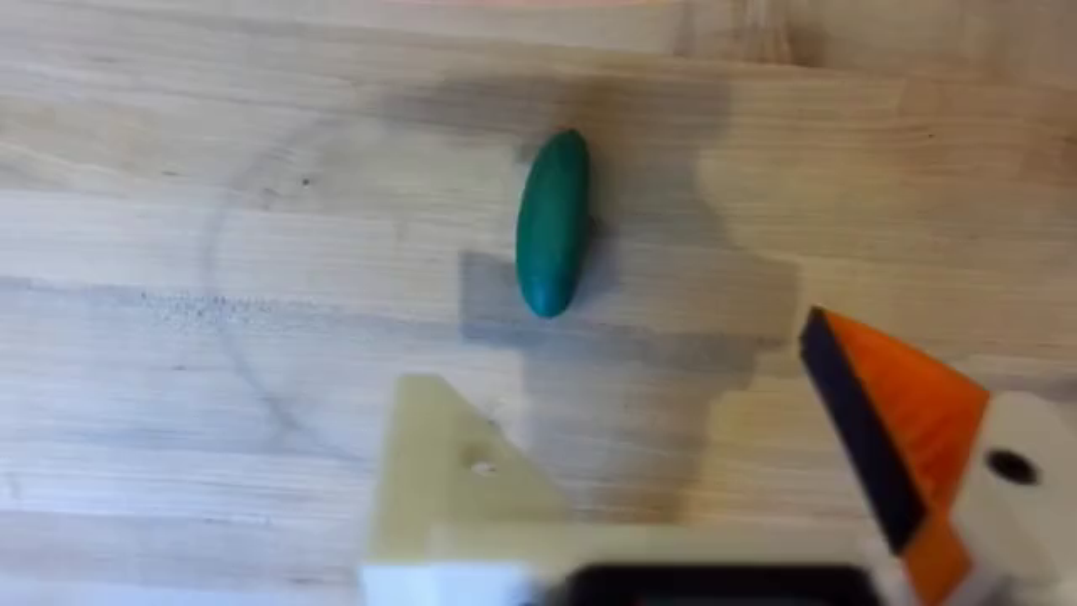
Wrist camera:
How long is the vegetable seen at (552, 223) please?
0.089 m.
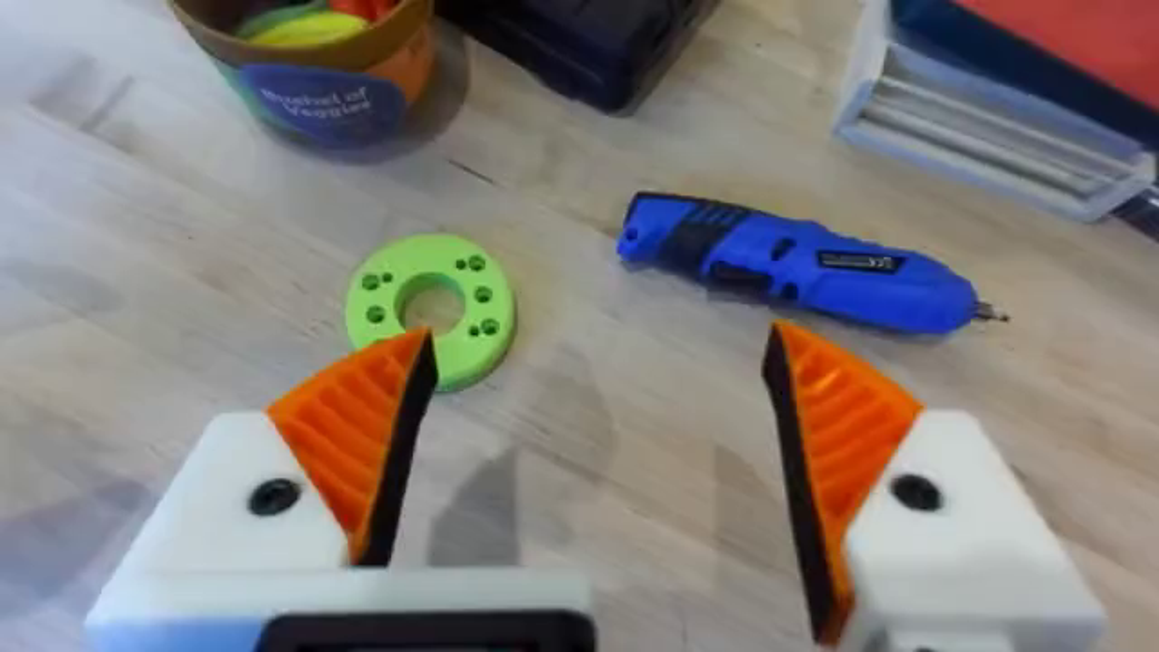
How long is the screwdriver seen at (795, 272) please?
0.228 m.
